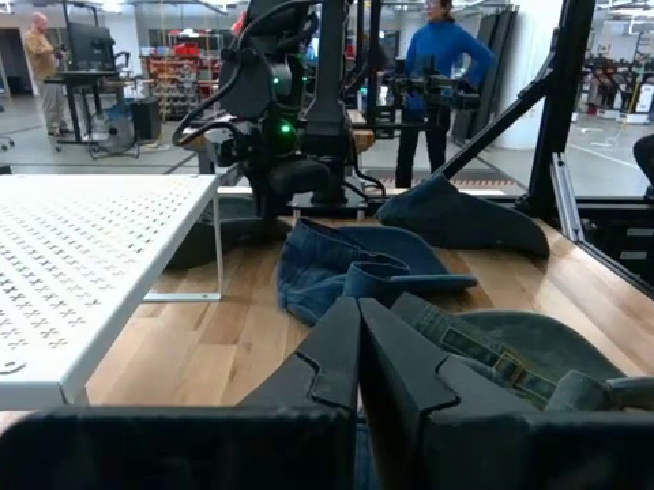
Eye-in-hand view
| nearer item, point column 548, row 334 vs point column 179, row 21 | point column 548, row 334 |
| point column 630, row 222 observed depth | 88.0 centimeters |
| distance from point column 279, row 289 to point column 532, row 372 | 26.4 centimeters |
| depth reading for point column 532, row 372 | 36.5 centimeters |
